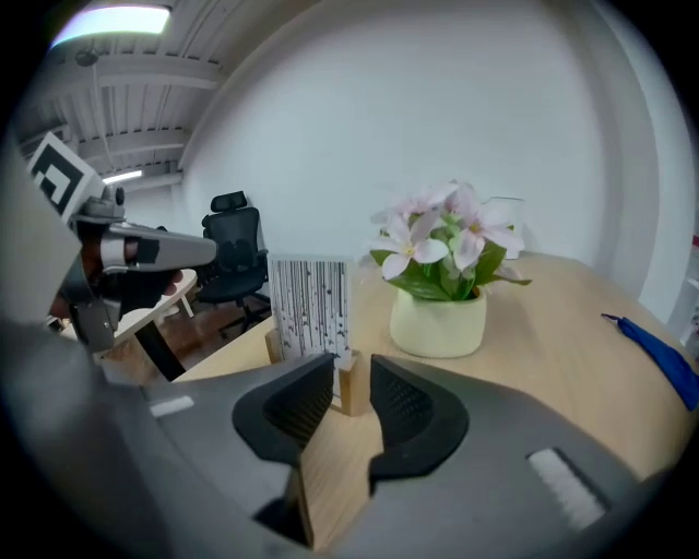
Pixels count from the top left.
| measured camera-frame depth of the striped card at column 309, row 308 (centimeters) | 10.8 |
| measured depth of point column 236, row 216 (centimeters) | 123.0 |
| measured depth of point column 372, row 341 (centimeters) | 21.3 |
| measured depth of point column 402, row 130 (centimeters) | 60.6 |
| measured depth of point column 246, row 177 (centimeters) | 121.6 |
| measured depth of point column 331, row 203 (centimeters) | 93.0 |
